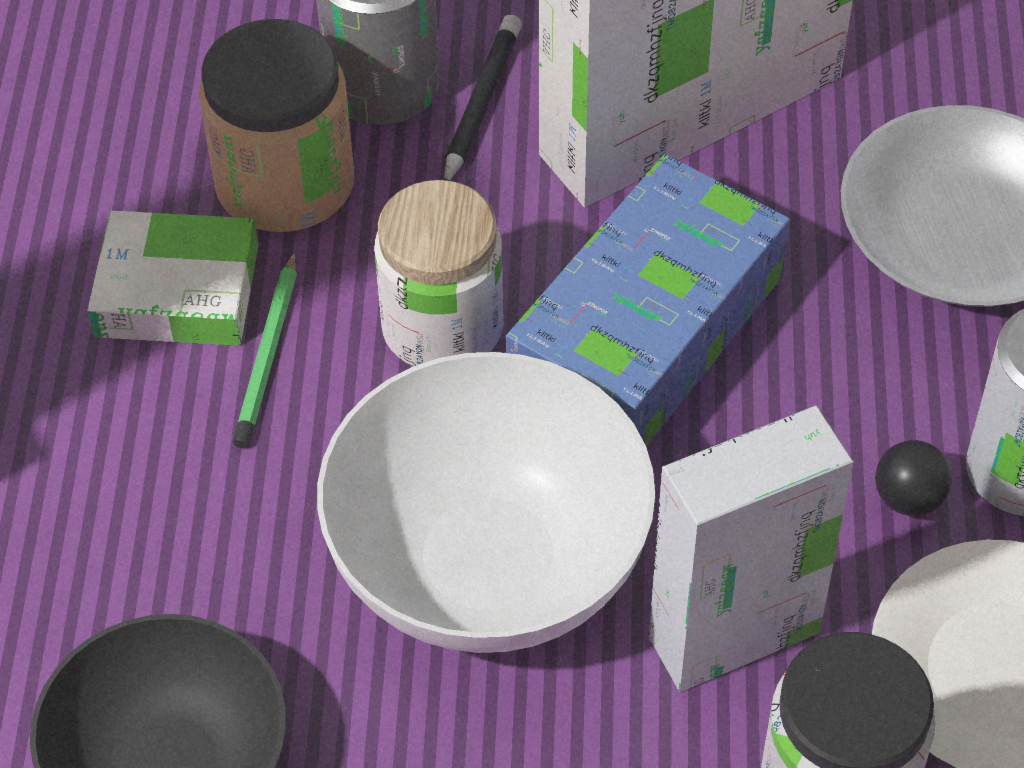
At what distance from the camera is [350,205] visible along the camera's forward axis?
58.24 inches

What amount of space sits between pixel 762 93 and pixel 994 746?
45.9cm

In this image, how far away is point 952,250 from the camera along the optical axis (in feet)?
4.754

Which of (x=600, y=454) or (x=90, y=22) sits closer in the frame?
(x=600, y=454)

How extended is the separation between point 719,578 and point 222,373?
1.195 feet

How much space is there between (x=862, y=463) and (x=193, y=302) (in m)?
0.405

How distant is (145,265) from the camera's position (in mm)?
1418

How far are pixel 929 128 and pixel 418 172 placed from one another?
0.322 metres

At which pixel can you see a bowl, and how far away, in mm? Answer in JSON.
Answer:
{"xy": [486, 500], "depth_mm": 1348}

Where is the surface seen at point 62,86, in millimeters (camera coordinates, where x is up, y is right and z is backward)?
(194, -293, -1539)

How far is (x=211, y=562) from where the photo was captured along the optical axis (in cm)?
133.1

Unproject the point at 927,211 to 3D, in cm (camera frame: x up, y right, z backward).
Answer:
(10.7, 25.8, -146.7)

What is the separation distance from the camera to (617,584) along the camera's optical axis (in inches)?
48.89

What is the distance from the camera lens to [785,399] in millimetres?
1391

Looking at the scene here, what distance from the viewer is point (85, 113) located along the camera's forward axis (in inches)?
60.07

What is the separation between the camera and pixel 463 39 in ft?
5.118

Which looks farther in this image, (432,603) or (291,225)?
(291,225)
